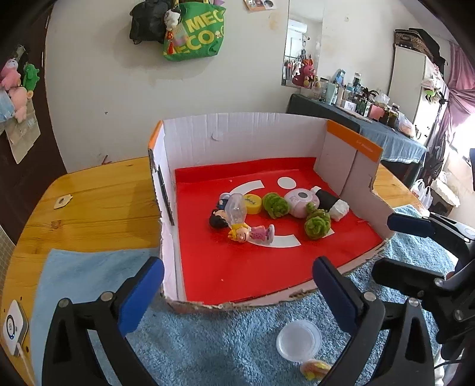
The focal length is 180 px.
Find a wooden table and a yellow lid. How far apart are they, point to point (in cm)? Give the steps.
Wooden table: at (98, 208), depth ≈ 24.3 cm
Yellow lid: at (252, 203), depth ≈ 23.8 cm
Offset in the image plane ≈ 25.5 cm
Depth offset = 24.3 − 23.8 = 0.5 cm
Distance = √(offset in the image plane² + depth offset²) = √(25.5² + 0.5²) = 25.5 cm
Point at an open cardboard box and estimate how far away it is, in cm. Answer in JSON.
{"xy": [350, 166], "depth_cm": 24.8}
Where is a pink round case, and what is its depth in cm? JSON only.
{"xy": [300, 202], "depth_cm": 22.9}
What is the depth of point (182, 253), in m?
0.191
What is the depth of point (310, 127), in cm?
27.7
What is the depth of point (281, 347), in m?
0.120
